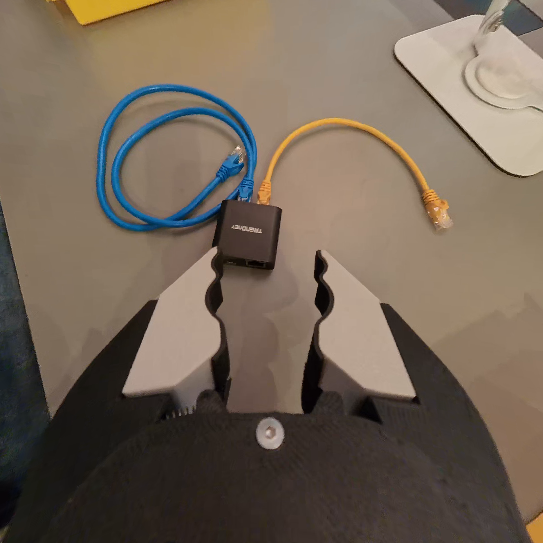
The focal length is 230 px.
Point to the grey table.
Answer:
(352, 265)

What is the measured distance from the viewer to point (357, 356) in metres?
0.07

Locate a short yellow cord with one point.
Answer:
(346, 122)

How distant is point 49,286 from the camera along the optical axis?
0.616 ft

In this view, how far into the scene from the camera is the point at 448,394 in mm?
62

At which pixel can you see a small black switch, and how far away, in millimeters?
(248, 235), 188 millimeters

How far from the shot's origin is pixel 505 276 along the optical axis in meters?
0.21

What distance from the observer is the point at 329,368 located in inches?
2.70

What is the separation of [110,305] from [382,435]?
20.5cm

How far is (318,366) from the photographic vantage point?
0.07 m

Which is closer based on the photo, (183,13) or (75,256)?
(75,256)

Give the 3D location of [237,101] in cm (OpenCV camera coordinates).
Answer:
(-3.7, -18.7, 25.8)

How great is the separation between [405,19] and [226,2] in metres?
0.24

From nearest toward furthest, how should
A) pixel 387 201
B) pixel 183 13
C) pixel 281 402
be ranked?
1. pixel 281 402
2. pixel 387 201
3. pixel 183 13

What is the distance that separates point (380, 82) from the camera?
0.914 ft

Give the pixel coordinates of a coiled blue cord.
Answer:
(116, 166)

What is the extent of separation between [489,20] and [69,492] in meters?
0.51

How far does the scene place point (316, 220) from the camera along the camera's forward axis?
22.0cm

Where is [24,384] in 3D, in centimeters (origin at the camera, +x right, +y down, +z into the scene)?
(-19.9, 9.1, 18.6)

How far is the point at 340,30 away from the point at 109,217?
0.36 meters
